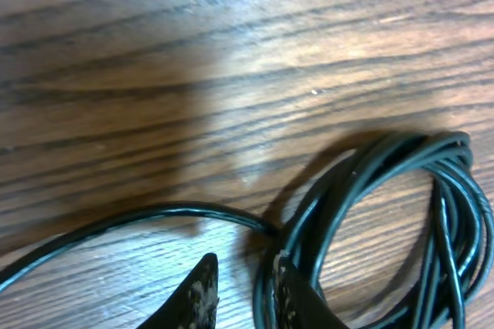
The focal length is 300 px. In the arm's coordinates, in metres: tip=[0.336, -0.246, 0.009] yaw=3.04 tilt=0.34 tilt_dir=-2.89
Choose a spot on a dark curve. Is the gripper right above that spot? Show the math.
Dark curve: pixel (401, 152)
Going straight down, the gripper lands at: (232, 239)
Error right in the image: about 0.065 m
Error up in the image: about 0.031 m
Image right, in the arm's axes = (cos(yaw), sin(yaw)) = (cos(3.04), sin(3.04)) = (-0.995, 0.101)
Image up, in the arm's axes = (-sin(yaw), cos(yaw)) = (-0.101, -0.995)
Move = error right * image right + error up * image up = 0.065 * (-0.995, 0.101) + 0.031 * (-0.101, -0.995) = (-0.068, -0.024) m
Goal = tip + move = (0.336, -0.246) + (-0.068, -0.024) = (0.268, -0.270) m
Distance to move = sqrt((-0.068)^2 + (-0.024)^2) = 0.072 m
Lined up (within 0.02 m)? 0.072 >= 0.02, so no
